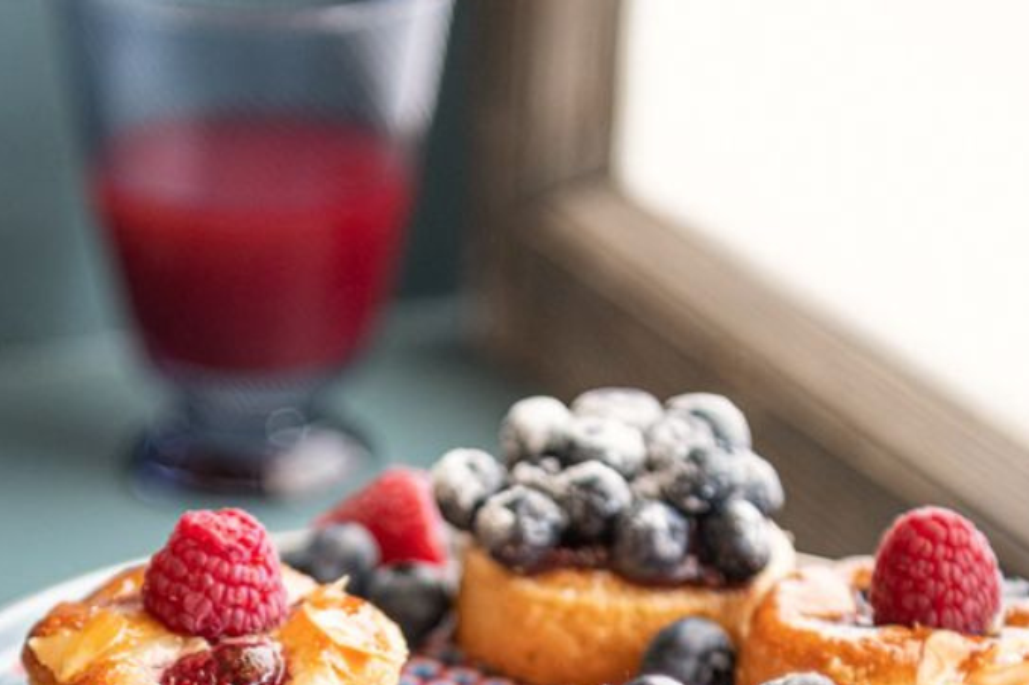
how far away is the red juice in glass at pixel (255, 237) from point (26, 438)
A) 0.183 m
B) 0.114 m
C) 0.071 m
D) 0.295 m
B
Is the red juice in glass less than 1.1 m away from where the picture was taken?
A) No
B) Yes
B
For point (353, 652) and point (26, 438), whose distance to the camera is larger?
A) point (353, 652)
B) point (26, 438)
B
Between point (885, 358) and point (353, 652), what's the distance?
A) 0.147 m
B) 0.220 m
B
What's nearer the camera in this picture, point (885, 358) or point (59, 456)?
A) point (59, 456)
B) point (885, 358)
B
